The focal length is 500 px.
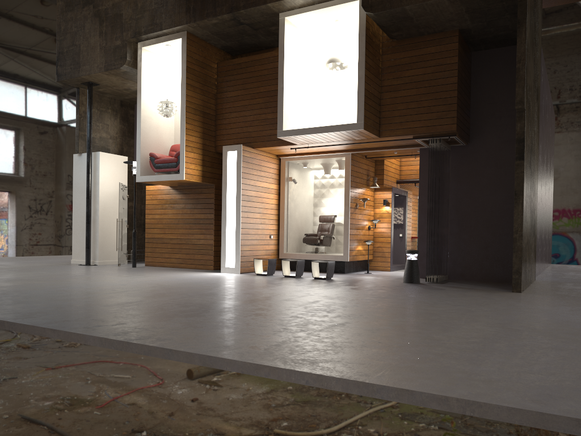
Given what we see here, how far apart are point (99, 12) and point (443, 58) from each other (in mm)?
8848

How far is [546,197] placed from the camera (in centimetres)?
1580

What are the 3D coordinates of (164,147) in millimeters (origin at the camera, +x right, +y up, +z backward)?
(-3355, 2556, -13415)

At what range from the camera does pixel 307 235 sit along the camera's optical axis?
14.0 metres

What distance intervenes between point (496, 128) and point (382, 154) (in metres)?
2.89

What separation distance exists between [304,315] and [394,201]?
9.78m

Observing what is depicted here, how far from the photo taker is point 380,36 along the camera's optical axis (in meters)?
10.7

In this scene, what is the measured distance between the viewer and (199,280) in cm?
1008

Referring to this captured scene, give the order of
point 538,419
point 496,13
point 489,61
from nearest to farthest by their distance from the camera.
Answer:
point 538,419
point 496,13
point 489,61

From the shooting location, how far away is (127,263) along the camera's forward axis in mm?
15236

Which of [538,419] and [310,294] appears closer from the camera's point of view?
[538,419]

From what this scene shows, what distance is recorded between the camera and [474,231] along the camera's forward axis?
36.5 feet

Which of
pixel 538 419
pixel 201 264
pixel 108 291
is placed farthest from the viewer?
pixel 201 264

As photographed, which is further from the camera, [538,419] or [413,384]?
[413,384]

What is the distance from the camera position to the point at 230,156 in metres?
12.1

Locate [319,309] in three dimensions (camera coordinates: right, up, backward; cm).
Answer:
(36, -85, -639)

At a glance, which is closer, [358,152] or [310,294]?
[310,294]

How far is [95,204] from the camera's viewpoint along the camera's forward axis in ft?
46.8

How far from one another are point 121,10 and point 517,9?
30.4 ft

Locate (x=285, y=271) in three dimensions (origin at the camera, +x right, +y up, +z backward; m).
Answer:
(-0.12, -0.65, -11.40)

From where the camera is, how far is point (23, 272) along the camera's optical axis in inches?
442

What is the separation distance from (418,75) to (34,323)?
28.1 feet

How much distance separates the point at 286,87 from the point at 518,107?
4.74 metres
